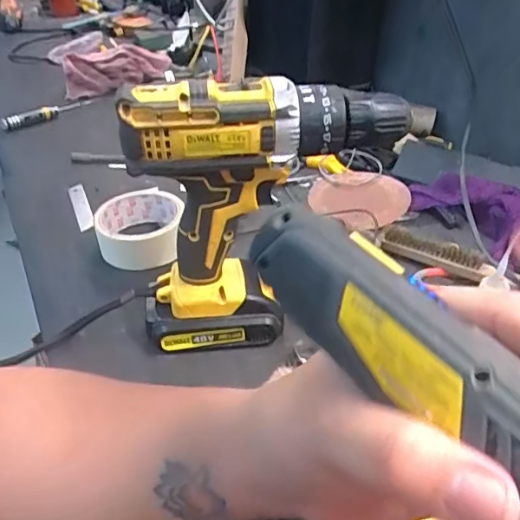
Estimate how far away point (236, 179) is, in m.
0.354
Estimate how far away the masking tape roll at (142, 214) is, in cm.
51.8
